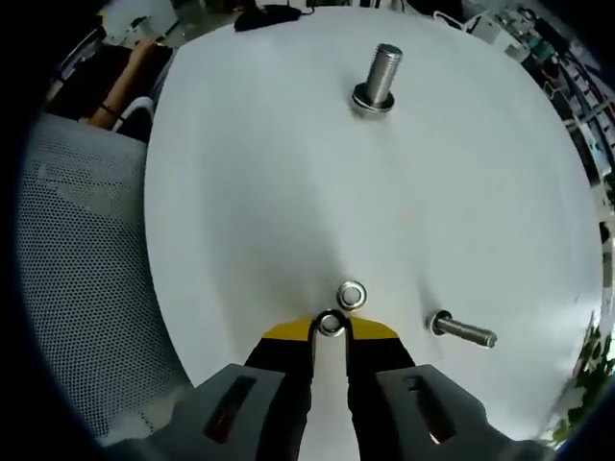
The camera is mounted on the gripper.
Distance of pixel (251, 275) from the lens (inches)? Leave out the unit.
5
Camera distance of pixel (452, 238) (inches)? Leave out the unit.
5
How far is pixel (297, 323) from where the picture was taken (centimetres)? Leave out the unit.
10
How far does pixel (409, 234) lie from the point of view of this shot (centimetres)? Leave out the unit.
13
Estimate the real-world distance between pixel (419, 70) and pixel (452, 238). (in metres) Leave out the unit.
0.21
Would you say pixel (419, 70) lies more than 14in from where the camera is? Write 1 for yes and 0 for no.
0
